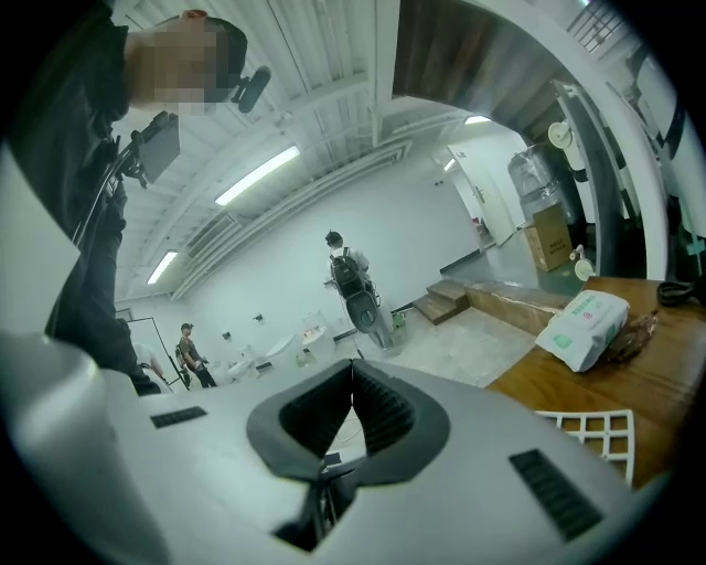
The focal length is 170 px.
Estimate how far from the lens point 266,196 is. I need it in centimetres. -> Looks like 256.8cm.
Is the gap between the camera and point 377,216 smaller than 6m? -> Yes.
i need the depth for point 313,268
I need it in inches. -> Roughly 118.4in.
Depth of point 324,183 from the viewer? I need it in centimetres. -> Point 324,183 sits about 254.1cm away.
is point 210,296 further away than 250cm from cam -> Yes.
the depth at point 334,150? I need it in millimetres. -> Maybe 2252mm.
